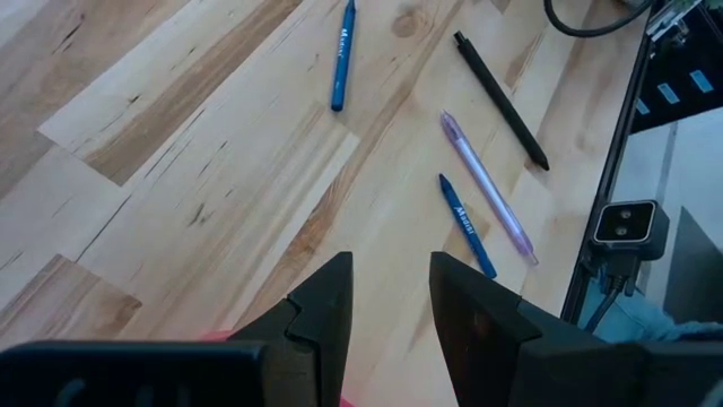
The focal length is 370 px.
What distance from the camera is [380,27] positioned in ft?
0.904

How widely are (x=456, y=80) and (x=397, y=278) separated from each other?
173 mm

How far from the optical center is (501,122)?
0.319 m

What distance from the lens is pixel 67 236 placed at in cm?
16.8

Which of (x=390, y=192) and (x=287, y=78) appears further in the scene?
(x=390, y=192)

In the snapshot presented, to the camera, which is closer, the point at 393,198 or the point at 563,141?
the point at 393,198

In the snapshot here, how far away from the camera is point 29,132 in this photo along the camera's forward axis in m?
0.169

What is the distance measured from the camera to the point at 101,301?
170mm

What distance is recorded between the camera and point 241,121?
0.216 meters

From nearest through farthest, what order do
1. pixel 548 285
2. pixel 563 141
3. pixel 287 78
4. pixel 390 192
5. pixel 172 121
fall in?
pixel 172 121 < pixel 287 78 < pixel 390 192 < pixel 548 285 < pixel 563 141

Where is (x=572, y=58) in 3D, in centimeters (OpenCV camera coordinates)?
(22.4, -15.9, 38.9)

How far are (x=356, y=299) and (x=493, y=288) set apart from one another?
0.159m

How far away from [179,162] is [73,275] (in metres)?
0.072

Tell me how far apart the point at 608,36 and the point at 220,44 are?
1.465 ft

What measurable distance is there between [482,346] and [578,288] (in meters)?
0.307

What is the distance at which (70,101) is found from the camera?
178 millimetres

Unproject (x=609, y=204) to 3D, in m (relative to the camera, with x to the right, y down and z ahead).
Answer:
(0.232, -0.003, 0.343)

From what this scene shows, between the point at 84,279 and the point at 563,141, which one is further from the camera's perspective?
the point at 563,141

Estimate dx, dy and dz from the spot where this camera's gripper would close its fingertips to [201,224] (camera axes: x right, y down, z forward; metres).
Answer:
(-0.097, -0.010, 0.087)

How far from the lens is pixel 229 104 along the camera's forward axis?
8.43 inches

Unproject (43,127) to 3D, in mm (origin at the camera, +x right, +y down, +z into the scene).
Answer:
(-152, -38, 172)

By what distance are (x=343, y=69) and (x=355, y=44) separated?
0.028 m

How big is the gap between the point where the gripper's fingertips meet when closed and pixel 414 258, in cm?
14.9

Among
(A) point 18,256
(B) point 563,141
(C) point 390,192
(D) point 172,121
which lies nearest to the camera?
(A) point 18,256

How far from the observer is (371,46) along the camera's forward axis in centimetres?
26.9

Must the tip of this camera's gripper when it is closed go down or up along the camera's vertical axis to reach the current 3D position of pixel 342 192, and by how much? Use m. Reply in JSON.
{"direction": "up", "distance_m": 0.028}

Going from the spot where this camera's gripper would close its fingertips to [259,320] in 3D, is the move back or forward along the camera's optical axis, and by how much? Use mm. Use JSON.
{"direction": "back", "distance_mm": 44}
